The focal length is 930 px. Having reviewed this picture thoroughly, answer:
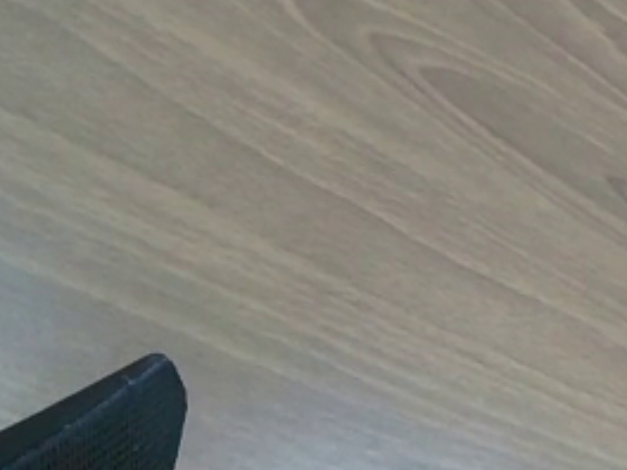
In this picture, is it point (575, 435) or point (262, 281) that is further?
point (575, 435)

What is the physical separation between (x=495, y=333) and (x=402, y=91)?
9.8 cm

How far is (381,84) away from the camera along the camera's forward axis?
0.349 metres

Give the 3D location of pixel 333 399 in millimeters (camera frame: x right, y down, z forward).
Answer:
(7, 55, 311)

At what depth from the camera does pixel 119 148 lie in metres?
0.305

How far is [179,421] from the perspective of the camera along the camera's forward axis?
0.518 feet

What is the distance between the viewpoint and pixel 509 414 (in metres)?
0.337

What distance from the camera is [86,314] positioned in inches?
11.36

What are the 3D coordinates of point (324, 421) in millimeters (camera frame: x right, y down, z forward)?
(4, 61, 308)

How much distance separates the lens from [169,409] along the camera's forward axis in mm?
151

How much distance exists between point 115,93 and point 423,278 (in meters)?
0.121

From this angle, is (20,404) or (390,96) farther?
(390,96)

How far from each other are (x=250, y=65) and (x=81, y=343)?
11.0 cm

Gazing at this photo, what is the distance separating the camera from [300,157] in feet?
1.079

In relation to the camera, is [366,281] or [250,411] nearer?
[250,411]

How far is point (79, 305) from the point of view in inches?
11.35

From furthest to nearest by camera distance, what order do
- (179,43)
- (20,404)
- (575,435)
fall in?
(575,435) > (179,43) > (20,404)

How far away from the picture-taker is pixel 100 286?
29.2cm

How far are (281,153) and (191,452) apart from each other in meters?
0.104

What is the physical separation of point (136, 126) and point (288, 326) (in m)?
0.080

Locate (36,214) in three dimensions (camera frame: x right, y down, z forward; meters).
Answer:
(-0.080, -0.006, 0.290)

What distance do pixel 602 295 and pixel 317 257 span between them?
0.412ft

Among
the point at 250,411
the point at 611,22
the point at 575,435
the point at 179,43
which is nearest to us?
the point at 250,411
